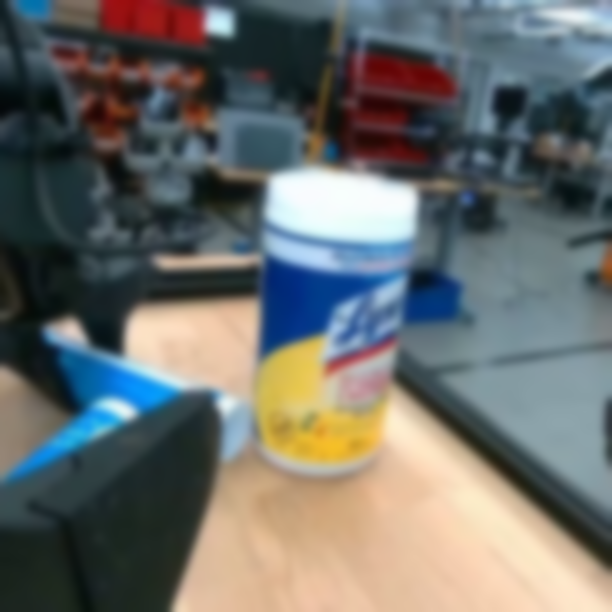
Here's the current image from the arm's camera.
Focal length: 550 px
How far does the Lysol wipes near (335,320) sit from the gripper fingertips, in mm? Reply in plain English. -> It measures 250mm.
